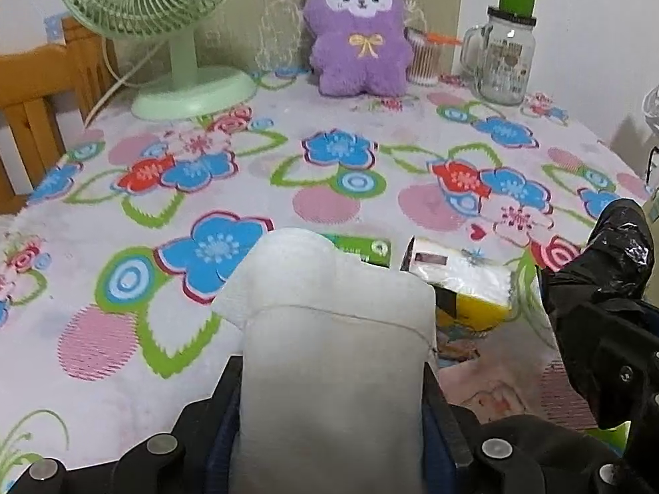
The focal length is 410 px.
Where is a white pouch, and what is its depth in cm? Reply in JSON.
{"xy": [332, 370], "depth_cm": 10.2}
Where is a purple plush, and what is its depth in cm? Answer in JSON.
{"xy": [359, 31], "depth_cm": 46.7}
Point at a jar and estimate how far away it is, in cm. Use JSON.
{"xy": [505, 64], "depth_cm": 48.8}
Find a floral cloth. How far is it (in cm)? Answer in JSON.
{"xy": [255, 171], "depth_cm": 36.3}
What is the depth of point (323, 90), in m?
0.506
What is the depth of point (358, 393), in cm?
9.9
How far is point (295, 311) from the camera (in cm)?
11.1
